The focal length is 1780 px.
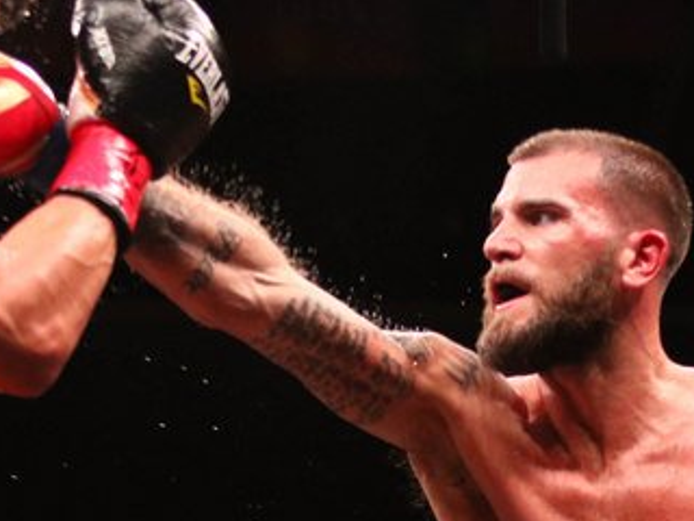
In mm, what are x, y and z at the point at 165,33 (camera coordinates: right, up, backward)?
(-175, 218, -1723)

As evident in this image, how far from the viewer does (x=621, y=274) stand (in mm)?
2480

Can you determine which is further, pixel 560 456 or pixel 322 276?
pixel 322 276

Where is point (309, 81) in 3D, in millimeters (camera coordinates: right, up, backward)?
(-92, 431, -4312)

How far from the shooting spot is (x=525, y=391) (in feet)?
8.14

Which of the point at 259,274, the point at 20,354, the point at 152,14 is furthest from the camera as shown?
the point at 259,274

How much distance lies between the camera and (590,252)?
8.08ft

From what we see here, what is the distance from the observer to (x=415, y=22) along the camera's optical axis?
4395 mm

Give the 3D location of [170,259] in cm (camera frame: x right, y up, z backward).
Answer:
(-22, 0, -218)

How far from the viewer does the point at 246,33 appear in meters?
4.32

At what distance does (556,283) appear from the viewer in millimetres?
2423

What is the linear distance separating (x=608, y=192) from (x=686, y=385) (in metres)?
0.29

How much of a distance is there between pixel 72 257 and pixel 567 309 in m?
1.08

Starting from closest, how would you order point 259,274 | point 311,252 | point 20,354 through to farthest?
point 20,354 → point 259,274 → point 311,252

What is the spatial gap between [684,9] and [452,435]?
228 cm

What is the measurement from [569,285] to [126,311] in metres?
1.97

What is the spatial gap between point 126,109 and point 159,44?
86mm

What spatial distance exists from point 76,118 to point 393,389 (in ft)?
2.59

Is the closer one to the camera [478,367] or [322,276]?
[478,367]

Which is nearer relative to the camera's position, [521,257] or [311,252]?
[521,257]

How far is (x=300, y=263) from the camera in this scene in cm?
245

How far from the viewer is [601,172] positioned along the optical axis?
253 centimetres

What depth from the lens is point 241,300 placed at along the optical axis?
87.8 inches
